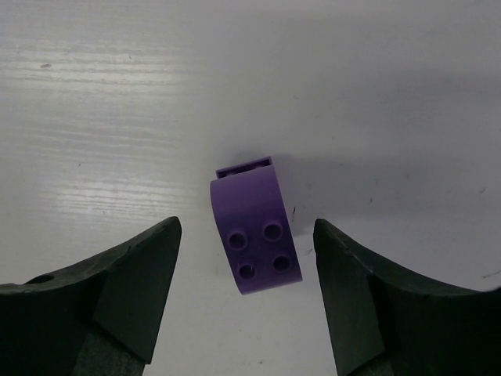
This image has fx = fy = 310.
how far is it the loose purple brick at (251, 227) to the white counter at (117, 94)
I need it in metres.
roughly 0.109 m
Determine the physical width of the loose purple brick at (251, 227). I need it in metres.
roughly 0.030 m
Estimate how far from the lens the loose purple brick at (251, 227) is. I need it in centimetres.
roughly 13.7 cm
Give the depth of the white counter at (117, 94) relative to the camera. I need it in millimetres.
roughly 172 mm
